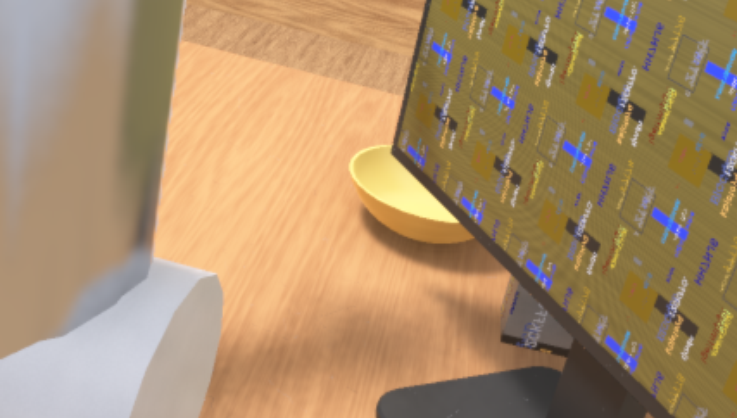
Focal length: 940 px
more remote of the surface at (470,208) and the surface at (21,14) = The surface at (470,208)
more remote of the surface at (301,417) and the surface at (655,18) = The surface at (301,417)
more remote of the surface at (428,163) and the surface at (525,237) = The surface at (428,163)
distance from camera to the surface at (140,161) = 27.9 centimeters
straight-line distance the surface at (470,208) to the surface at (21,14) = 46.6 centimeters
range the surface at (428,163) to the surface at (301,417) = 21.4 centimeters
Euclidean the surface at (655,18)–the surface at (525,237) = 17.6 centimeters
